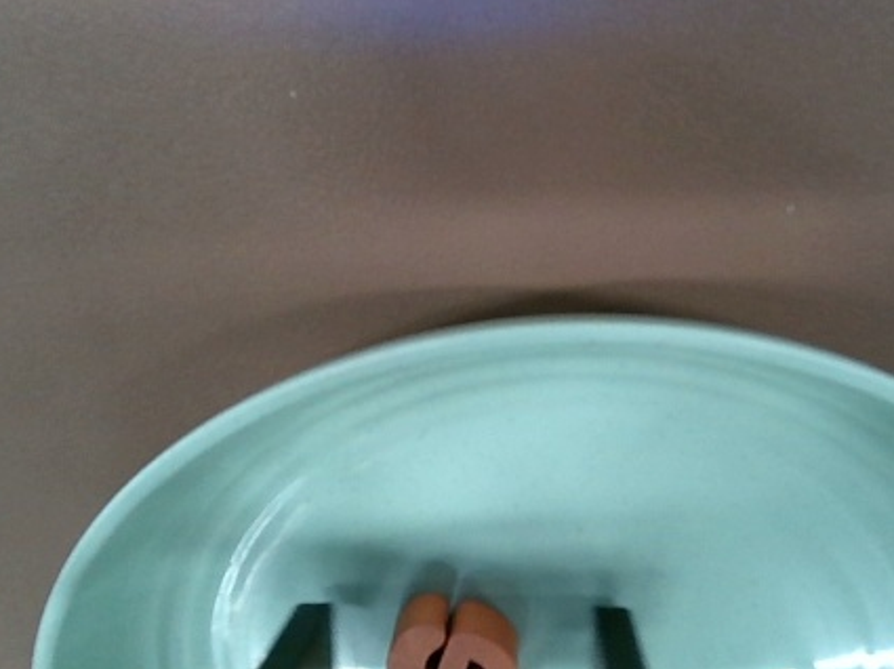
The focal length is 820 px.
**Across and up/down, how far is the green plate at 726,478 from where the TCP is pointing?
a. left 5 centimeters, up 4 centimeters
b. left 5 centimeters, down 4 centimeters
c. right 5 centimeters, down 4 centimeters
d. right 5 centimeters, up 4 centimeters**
d

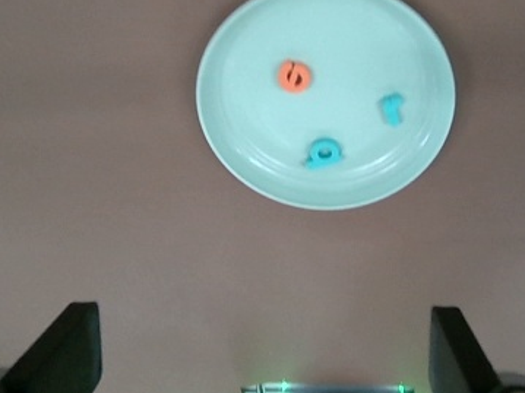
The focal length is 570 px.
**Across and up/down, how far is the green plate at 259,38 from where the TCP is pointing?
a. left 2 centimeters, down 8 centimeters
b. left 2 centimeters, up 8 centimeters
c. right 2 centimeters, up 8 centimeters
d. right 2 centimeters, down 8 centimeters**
b

